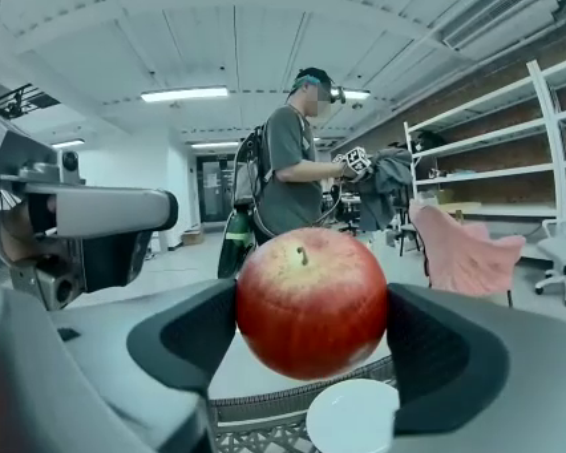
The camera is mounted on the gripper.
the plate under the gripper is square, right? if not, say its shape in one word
round
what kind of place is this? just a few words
an indoor workshop or lab
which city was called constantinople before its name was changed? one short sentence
istanbul was formerly called constantinople.
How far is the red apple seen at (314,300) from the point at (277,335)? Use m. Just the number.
0.02
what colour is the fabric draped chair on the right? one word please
pink
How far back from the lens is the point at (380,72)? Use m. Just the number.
2.28
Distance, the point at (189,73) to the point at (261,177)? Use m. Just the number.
2.66
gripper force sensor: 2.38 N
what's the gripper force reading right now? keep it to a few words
it's 2.38 N
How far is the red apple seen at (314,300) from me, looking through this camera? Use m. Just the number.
0.07
